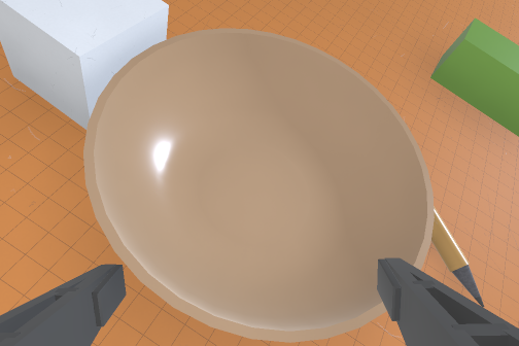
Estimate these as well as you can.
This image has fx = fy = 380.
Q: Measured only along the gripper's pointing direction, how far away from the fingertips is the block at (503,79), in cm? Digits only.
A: 14.5
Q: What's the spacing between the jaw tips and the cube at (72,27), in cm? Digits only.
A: 10.9
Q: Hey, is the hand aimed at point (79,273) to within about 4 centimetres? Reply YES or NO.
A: NO
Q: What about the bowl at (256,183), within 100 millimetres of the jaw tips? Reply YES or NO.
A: YES
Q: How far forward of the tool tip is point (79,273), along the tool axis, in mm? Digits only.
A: 20
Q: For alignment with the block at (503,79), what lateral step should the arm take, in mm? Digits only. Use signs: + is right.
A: 153
